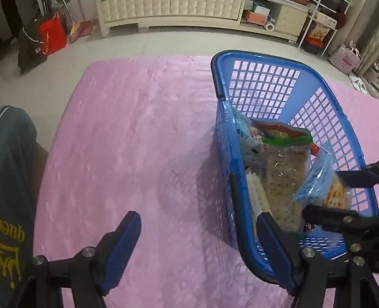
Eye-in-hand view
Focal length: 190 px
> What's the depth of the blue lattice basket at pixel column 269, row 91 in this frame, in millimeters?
about 268 mm
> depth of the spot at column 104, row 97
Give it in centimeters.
about 33.3 cm
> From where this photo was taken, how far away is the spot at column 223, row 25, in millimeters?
about 1234 mm
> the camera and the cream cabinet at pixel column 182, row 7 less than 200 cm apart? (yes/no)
yes
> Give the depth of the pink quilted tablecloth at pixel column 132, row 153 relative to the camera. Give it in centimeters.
about 27.9 cm
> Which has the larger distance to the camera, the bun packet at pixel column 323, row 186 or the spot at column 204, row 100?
the spot at column 204, row 100
